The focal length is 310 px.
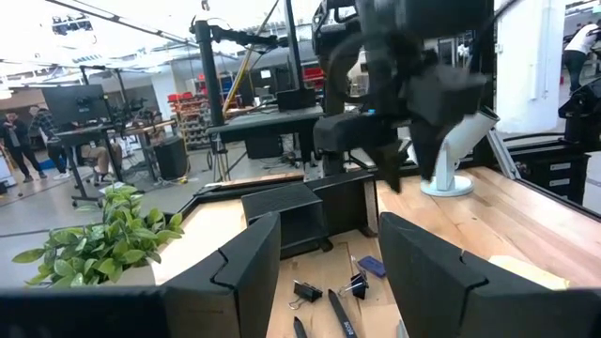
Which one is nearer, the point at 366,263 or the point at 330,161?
the point at 366,263

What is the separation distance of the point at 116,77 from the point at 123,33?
18.79 inches

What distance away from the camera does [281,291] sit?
333 mm

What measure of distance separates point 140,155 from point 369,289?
3544mm

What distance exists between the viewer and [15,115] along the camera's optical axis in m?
3.224

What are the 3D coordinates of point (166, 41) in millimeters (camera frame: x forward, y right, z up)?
(3362, -1518, 1453)

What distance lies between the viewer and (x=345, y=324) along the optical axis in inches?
10.92

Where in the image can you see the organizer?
[292,216]

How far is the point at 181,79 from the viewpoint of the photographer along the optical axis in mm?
3484

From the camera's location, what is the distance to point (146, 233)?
0.358 m

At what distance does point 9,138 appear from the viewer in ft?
10.693

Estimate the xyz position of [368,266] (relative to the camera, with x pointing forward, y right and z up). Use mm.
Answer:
(352, 76, -109)

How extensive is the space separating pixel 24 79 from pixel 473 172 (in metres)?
4.352

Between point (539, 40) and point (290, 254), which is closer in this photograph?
point (290, 254)

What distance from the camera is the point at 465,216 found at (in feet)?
1.370

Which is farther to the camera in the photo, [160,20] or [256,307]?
[160,20]

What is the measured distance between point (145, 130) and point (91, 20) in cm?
126.3

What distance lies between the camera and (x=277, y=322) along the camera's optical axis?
11.62 inches
